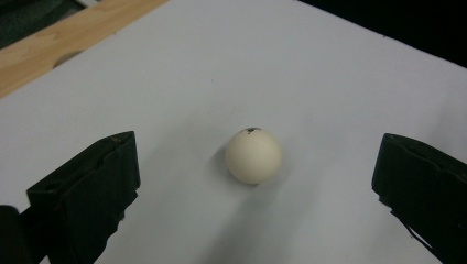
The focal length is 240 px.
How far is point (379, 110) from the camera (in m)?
0.229
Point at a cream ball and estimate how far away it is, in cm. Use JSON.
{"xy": [253, 155], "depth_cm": 15.5}
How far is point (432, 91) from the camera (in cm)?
24.6
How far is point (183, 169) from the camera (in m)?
0.185
